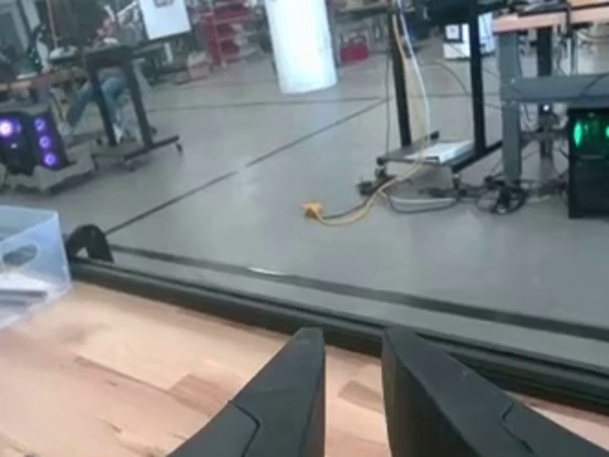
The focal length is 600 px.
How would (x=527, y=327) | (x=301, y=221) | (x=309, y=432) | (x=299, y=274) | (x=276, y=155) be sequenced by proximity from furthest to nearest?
(x=276, y=155) > (x=301, y=221) > (x=299, y=274) > (x=527, y=327) > (x=309, y=432)

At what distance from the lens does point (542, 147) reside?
308.7cm

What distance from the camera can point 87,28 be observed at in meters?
4.051

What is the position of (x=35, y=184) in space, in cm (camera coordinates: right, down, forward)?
(-182.2, -29.8, 399.4)

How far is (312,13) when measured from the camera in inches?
189.68

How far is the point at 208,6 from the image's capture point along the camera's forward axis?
503.8cm

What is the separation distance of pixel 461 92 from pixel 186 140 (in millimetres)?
2127

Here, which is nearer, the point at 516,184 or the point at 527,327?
the point at 527,327

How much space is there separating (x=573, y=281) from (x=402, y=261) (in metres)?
0.658

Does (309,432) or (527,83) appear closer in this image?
(309,432)

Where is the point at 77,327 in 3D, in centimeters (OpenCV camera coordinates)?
(-21.1, 9.2, 54.6)

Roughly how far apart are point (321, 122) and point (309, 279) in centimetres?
231.6

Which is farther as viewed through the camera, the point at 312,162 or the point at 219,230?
the point at 312,162

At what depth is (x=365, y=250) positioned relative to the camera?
2.622 m

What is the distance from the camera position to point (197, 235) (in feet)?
9.988

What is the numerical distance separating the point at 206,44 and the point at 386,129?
198.2 centimetres

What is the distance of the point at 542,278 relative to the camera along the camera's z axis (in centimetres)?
218.7

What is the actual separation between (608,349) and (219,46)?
427.5 cm

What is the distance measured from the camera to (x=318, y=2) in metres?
4.817

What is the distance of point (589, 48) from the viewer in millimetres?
3416

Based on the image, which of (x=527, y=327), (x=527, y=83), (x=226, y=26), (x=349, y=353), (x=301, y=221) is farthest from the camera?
(x=226, y=26)

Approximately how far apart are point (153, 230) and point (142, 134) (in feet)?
4.804

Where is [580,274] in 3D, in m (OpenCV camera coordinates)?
(1.001, 0.167, 2.161)
